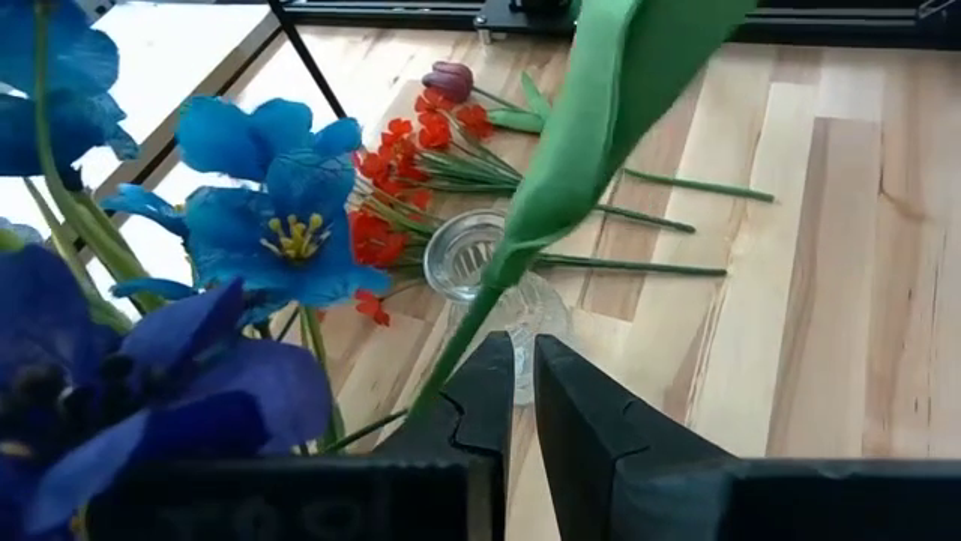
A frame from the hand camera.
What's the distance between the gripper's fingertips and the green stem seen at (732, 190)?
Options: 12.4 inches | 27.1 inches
12.4 inches

